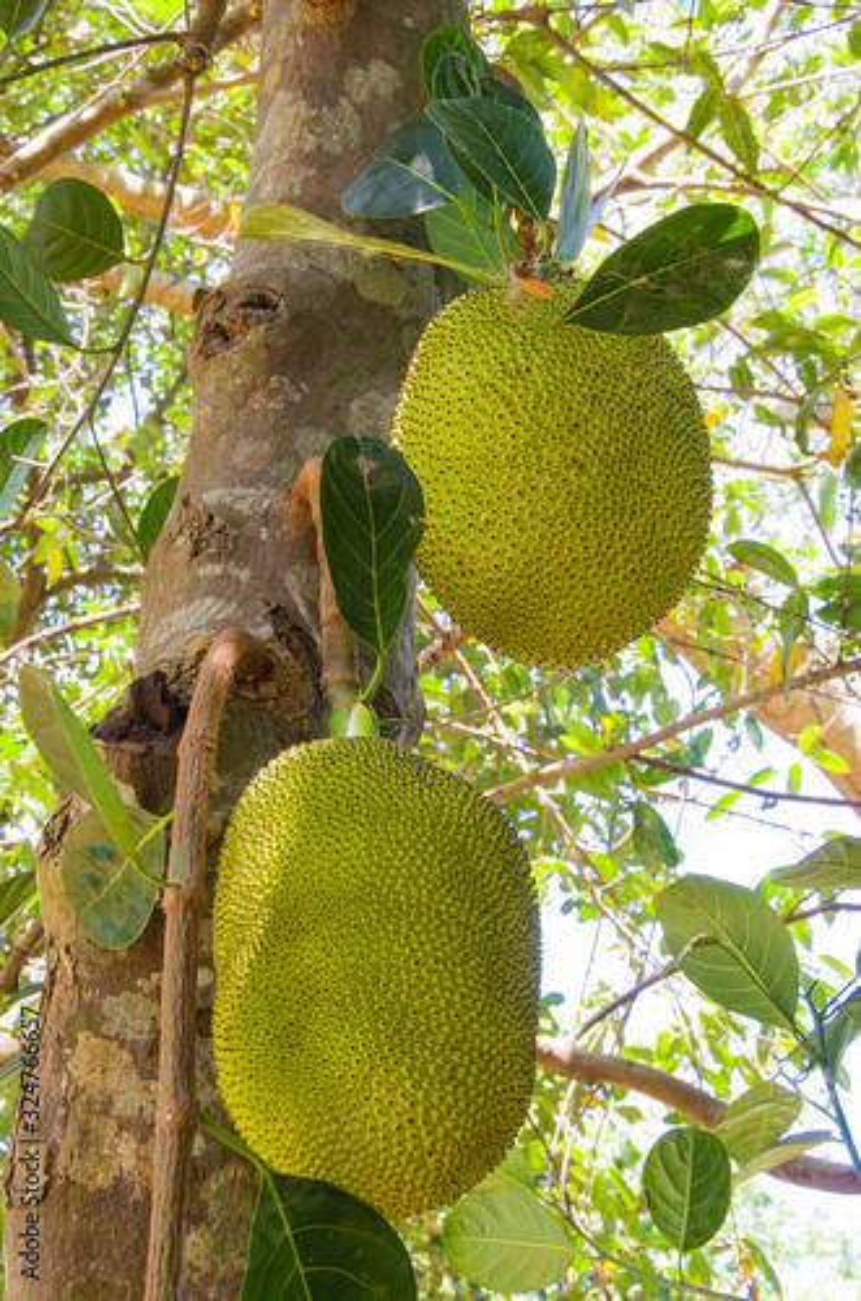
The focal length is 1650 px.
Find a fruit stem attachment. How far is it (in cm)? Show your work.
Position in the image: (329, 604)
Opposite edges: (303, 467), (347, 709)
Apparent size = √((347 - 303)² + (709 - 467)²) = 246 px
Real size ≈ 18.7 cm
Distance from the camera = focal length · real size / apparent size = 1650 · 18.7 / 246 = 125.4 cm
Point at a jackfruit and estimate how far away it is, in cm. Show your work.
Position in the image: (375, 974)
Opposite edges: (349, 740), (401, 1213)
Apparent size = √((401 - 349)² + (1213 - 740)²) = 476 px
Real size ≈ 31.6 cm
Distance from the camera = focal length · real size / apparent size = 1650 · 31.6 / 476 = 109.5 cm
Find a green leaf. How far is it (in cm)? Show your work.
Position in the image: (329, 235)
Opposite edges: (248, 217), (495, 277)
Apparent size = √((495 - 248)² + (277 - 217)²) = 254 px
Real size ≈ 19.2 cm
Distance from the camera = focal length · real size / apparent size = 1650 · 19.2 / 254 = 124.7 cm
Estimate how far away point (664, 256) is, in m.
1.093
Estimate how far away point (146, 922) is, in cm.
112.8
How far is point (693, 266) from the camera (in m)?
1.096
